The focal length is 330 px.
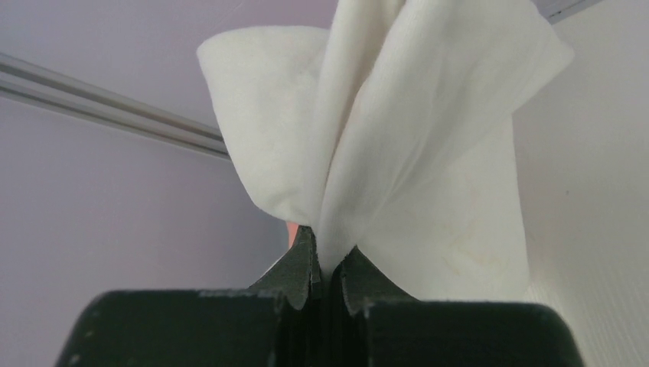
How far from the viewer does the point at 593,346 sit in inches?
11.50

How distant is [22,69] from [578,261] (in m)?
0.547

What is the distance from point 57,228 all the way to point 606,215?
0.521 metres

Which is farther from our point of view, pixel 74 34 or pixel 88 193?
pixel 88 193

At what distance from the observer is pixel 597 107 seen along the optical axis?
318mm

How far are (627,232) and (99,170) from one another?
530 millimetres

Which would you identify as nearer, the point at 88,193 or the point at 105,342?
the point at 105,342

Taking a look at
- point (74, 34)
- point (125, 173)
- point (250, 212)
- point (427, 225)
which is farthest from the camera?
point (250, 212)

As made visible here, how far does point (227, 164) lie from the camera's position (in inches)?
20.48

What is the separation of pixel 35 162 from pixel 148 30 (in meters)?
0.174

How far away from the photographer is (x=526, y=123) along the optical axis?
353mm

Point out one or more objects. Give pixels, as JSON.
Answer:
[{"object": "white t-shirt", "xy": [428, 153]}]

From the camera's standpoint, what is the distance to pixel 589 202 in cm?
31.0

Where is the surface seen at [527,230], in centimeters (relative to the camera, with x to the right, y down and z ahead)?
(20.2, 4.5, 33.6)

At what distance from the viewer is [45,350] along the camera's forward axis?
0.948 ft

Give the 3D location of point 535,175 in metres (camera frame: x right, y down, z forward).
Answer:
(0.212, -0.012, 0.340)

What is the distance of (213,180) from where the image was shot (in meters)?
0.490

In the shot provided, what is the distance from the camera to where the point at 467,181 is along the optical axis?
0.222m
